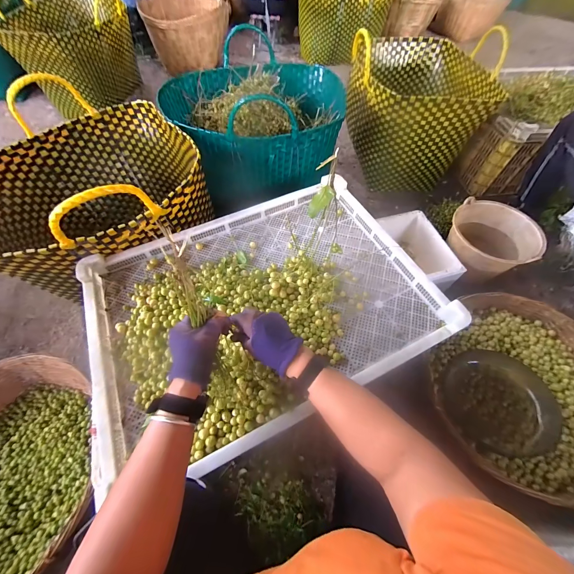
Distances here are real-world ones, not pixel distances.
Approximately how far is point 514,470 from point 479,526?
59.9 cm

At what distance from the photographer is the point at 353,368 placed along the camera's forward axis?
58.0 cm

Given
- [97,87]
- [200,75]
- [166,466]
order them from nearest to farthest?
[166,466], [200,75], [97,87]

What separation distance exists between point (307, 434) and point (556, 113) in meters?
1.72

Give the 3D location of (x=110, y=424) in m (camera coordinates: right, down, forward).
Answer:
(-0.345, 0.269, 0.508)

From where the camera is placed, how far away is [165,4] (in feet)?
6.06

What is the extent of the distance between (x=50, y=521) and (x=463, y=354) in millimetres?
1170

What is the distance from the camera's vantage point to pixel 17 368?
0.76 m

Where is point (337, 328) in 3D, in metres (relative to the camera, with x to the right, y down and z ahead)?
(0.121, 0.101, 0.621)

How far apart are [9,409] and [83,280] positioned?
522 mm

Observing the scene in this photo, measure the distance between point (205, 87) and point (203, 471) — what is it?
1.36 m

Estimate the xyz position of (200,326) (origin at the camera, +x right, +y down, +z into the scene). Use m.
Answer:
(-0.134, 0.061, 0.402)

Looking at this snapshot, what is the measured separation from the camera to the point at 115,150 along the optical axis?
3.387 ft

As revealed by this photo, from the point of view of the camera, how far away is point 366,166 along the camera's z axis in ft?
4.21

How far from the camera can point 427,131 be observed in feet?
3.44

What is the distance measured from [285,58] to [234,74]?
1.37 meters

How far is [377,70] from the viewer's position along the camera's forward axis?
1.34 metres

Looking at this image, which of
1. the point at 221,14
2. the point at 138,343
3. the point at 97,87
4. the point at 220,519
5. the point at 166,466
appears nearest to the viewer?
the point at 166,466

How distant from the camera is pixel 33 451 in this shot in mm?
733

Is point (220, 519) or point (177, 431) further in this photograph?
point (220, 519)

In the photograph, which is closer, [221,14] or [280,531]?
[280,531]

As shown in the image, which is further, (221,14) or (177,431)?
(221,14)

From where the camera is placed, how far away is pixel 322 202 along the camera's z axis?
0.49m
